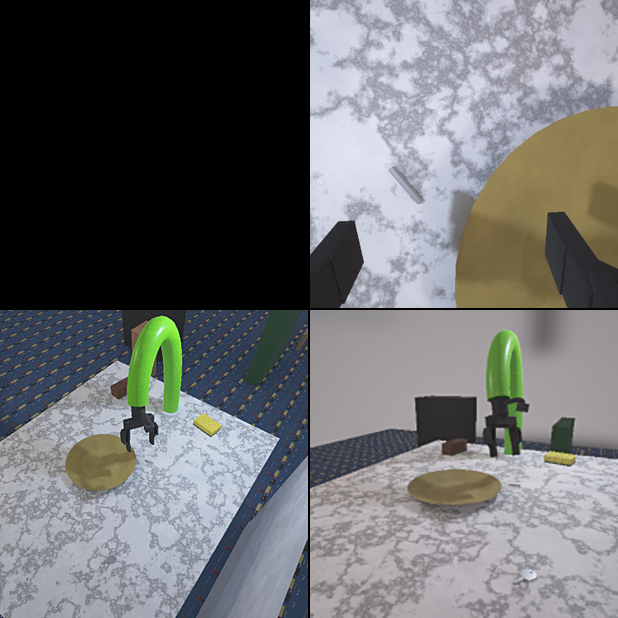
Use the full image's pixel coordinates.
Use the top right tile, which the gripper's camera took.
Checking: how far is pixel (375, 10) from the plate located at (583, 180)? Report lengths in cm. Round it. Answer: Roughly 22 centimeters.
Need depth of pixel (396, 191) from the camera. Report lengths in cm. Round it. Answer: Roughly 22 centimeters.
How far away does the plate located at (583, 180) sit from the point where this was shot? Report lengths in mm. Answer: Roughly 233 millimeters.
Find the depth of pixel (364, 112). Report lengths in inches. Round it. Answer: Roughly 8 inches.
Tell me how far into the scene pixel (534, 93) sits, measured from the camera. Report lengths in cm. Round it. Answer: Roughly 23 centimeters.
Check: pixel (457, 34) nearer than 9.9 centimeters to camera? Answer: No.
